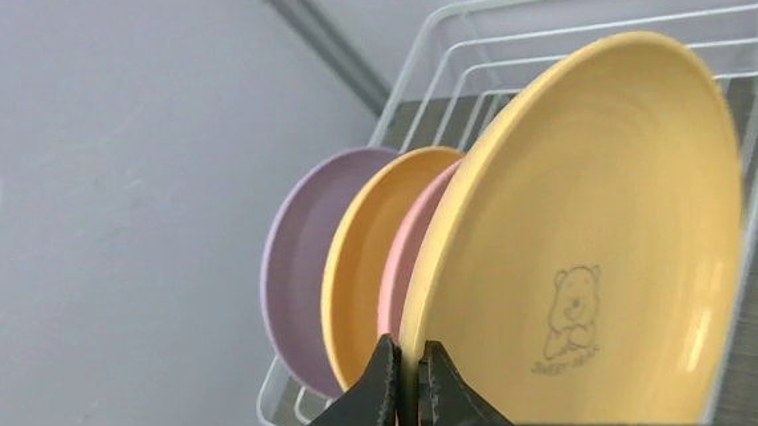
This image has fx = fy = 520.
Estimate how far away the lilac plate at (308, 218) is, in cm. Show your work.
Actual size ≈ 15.7 cm
Opposite edges: (290, 373), (342, 153)
Size in pixels = √((342 - 290)² + (373 - 153)²) = 226 px
Depth = focal length · actual size / size in pixels = 520 · 15.7 / 226 = 36.1 cm
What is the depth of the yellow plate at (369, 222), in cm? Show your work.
Actual size ≈ 13.9 cm
Opposite edges: (327, 351), (418, 149)
Size in pixels = √((418 - 327)² + (351 - 149)²) = 222 px
Depth = focal length · actual size / size in pixels = 520 · 13.9 / 222 = 32.6 cm
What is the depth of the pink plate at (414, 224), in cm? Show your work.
Actual size ≈ 8.8 cm
Opposite edges: (379, 333), (434, 179)
Size in pixels = √((434 - 379)² + (333 - 179)²) = 164 px
Depth = focal length · actual size / size in pixels = 520 · 8.8 / 164 = 27.9 cm
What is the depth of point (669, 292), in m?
0.214
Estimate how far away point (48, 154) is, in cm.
38.6
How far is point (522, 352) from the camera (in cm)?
17.7
